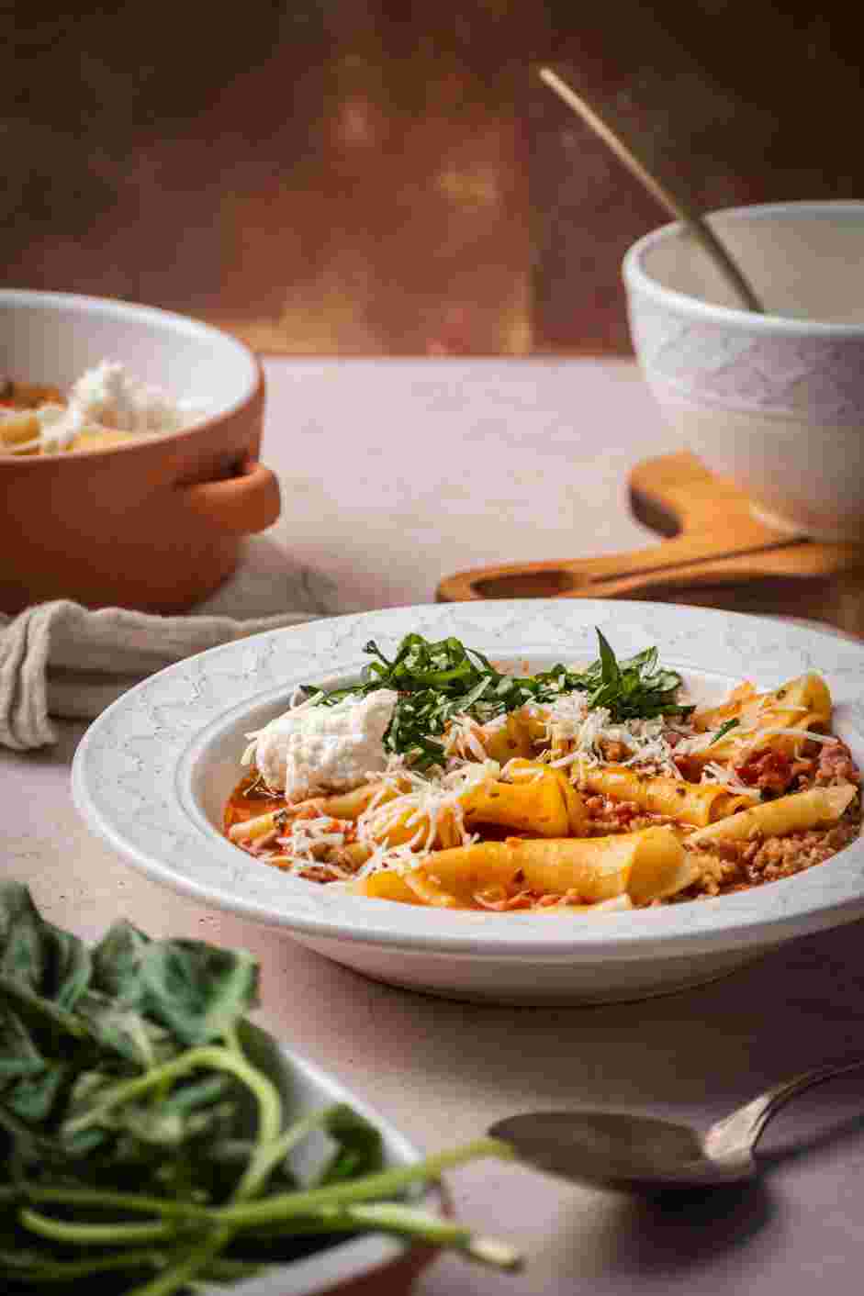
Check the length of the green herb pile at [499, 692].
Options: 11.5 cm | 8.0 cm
11.5 cm

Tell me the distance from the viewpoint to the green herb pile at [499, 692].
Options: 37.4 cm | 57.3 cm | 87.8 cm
87.8 cm

